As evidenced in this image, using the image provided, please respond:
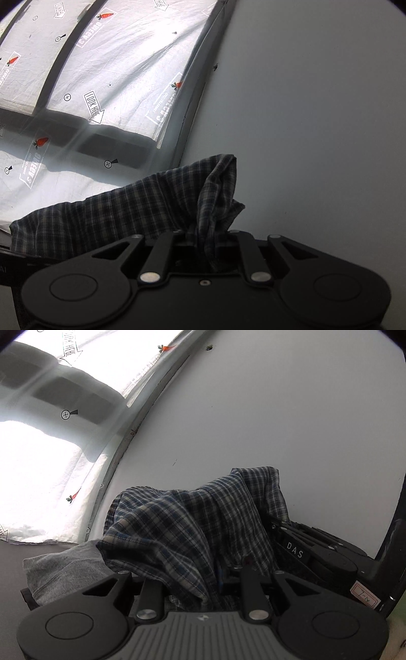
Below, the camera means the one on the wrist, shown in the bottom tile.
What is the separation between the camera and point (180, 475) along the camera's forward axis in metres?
0.40

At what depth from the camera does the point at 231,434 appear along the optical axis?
346mm

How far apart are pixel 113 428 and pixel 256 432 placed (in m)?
0.41

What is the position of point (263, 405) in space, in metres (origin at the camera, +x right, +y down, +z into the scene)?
(0.122, -0.213, 0.312)

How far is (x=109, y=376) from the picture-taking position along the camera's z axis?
37.5cm

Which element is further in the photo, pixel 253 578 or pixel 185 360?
pixel 185 360

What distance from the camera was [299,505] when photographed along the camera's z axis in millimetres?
262

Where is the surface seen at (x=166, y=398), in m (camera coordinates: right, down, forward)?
(-0.108, -0.353, 0.488)

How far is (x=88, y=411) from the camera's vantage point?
0.39 meters

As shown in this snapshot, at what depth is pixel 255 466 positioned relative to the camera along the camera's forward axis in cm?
31.0

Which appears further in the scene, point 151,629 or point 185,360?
point 185,360

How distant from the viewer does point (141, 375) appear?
0.43m

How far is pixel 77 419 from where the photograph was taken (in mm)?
381

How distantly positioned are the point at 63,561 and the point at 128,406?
472mm

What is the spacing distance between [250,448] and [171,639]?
328 mm

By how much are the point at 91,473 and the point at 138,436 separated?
0.612ft

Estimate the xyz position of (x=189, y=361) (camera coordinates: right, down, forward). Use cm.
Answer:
(-3.9, -49.9, 46.6)

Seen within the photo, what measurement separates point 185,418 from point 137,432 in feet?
0.66

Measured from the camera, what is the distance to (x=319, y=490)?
24.5 centimetres

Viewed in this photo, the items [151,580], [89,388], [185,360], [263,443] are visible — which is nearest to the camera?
[151,580]

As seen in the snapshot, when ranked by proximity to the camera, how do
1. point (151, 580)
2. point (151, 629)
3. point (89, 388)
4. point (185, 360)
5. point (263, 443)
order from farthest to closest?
point (185, 360), point (89, 388), point (263, 443), point (151, 580), point (151, 629)

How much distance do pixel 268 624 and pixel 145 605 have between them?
0.153 ft

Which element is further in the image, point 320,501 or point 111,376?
point 111,376
